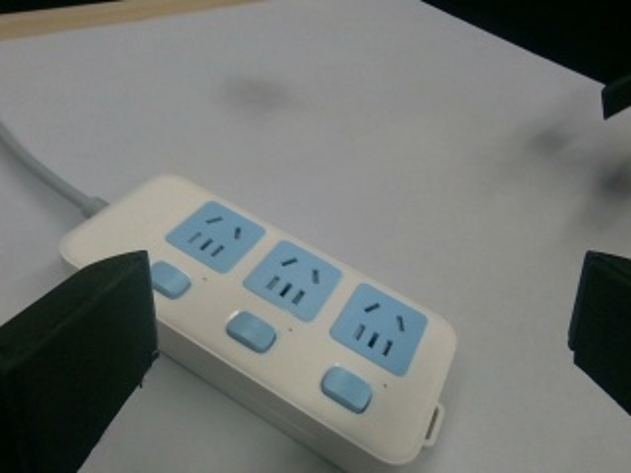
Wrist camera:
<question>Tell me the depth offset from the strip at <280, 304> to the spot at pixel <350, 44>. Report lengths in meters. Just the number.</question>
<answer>0.269</answer>
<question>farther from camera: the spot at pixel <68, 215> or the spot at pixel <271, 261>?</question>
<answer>spot at pixel <68, 215></answer>
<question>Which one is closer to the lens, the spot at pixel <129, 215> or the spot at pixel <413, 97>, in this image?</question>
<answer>spot at pixel <129, 215></answer>
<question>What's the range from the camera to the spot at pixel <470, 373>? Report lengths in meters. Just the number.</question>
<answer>0.204</answer>
